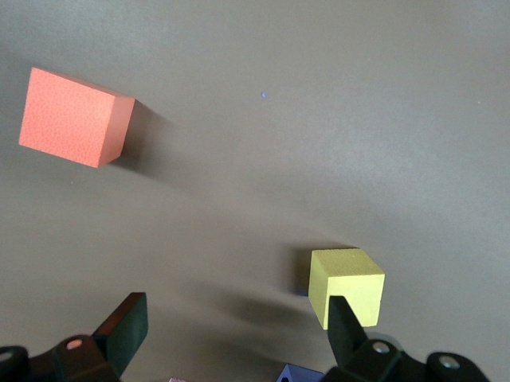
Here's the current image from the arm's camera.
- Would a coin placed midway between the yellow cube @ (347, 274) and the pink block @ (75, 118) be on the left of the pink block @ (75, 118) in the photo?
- no
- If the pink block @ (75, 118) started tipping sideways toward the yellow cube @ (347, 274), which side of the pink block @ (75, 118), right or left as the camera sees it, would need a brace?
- right
